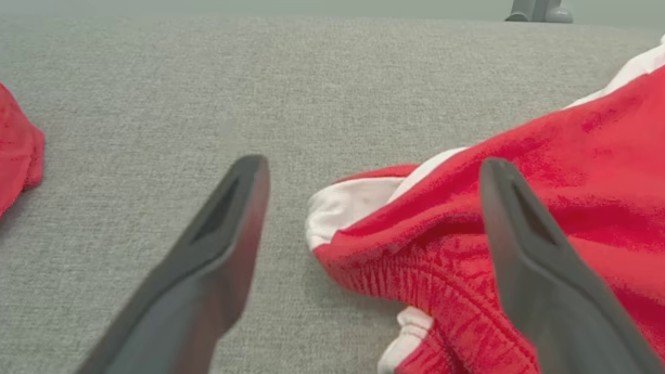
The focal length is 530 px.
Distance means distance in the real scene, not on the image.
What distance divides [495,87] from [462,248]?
6.42 inches

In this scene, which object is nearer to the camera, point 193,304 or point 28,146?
point 193,304

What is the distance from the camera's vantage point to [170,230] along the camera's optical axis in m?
0.22

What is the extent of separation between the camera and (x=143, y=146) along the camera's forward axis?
261 millimetres

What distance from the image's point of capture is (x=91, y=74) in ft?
1.03

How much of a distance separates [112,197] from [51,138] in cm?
6.2

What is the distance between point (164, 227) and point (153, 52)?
15.6 cm

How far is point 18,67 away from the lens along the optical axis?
0.33 metres

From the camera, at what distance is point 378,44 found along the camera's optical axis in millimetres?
346

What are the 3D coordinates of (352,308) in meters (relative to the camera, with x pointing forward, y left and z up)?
(0.196, -0.007, -0.044)

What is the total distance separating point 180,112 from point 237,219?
20.9 centimetres

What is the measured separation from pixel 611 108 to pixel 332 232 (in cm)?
14.6

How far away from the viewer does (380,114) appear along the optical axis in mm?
280

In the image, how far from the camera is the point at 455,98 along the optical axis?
0.29 m

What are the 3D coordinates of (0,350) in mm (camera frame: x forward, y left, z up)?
(188, 114, -56)

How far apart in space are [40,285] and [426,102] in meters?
0.20

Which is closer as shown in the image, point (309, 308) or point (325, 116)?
point (309, 308)

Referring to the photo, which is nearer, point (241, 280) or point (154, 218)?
point (241, 280)

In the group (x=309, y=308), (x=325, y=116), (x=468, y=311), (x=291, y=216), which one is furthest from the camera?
(x=325, y=116)

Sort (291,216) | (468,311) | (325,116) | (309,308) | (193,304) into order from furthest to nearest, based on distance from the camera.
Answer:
(325,116) > (291,216) > (309,308) > (468,311) > (193,304)

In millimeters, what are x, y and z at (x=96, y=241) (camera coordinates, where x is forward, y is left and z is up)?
(220, 96, -22)

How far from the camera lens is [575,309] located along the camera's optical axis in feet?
0.24

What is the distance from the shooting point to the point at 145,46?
0.34 m
